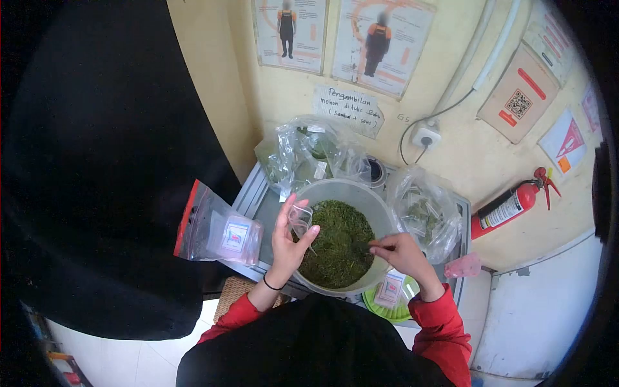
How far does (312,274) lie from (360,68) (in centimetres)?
54.4

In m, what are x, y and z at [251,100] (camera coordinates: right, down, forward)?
(-0.219, -0.372, 0.731)

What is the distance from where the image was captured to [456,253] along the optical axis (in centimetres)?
59.5

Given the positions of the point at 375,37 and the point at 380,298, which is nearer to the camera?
the point at 375,37

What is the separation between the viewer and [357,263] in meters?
0.449

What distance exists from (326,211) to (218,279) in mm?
605

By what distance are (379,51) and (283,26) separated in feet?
0.864

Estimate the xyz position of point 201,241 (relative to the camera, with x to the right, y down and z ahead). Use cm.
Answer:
(-25.7, 12.3, 43.6)

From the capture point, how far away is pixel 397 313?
47.3 cm

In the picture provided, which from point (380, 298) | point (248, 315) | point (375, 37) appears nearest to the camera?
point (248, 315)

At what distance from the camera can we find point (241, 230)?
0.524m

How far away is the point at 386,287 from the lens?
499 millimetres

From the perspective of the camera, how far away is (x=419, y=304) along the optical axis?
0.945ft

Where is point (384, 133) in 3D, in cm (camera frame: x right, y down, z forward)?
(26.8, -19.9, 61.8)

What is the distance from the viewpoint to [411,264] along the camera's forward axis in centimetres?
27.9

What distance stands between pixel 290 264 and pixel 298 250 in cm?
3.0

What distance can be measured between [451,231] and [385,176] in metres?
0.258

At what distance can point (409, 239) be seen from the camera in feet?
1.000

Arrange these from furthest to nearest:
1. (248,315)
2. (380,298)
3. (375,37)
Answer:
(380,298) → (375,37) → (248,315)

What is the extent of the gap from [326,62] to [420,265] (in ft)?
1.792

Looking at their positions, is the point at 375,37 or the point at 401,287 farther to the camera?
the point at 401,287

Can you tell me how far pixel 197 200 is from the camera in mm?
449

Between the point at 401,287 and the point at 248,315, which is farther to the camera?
the point at 401,287
